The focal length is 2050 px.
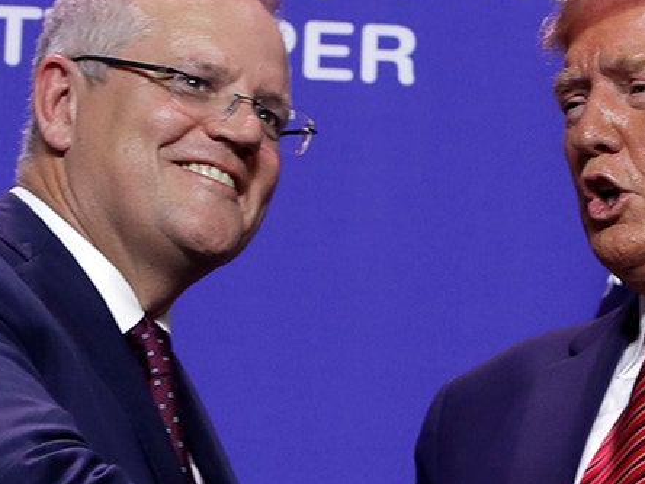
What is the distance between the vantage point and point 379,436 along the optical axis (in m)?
4.03

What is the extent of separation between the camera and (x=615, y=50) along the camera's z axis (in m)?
2.82

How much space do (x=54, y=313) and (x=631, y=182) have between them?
2.68 feet

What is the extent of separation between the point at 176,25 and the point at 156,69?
7 centimetres

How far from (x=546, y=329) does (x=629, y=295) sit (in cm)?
21

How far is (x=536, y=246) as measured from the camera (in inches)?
162

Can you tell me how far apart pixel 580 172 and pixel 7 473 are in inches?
42.4

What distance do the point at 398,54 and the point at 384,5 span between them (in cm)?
10

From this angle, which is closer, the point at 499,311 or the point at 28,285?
the point at 28,285

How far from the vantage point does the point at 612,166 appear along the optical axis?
280 cm

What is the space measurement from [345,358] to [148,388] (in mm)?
1535

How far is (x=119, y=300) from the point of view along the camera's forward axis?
268 cm

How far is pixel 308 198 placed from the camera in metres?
4.11

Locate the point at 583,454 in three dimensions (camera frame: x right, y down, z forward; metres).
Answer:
(0.34, 0.28, 2.71)

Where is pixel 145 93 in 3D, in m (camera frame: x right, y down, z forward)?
(-0.24, -0.20, 2.77)

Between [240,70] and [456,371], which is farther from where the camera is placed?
[456,371]

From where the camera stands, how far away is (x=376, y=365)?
4.06 metres

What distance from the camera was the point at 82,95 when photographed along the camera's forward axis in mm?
2809

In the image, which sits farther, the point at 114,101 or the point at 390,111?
the point at 390,111

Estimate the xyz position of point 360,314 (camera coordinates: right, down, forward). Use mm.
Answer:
(77, 145, 4082)

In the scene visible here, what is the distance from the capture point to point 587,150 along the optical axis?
284 cm
